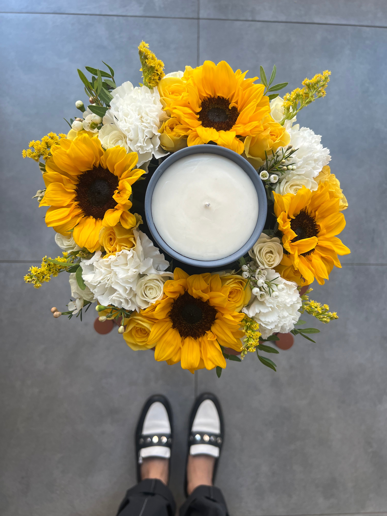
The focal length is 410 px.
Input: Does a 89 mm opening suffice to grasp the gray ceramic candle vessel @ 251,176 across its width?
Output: No
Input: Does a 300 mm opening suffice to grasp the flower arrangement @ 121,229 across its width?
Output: No
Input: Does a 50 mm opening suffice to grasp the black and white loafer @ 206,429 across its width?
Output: No
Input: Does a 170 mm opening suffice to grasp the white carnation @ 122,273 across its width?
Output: Yes
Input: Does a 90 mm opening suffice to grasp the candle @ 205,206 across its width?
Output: No
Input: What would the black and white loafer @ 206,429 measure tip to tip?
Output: 260 mm
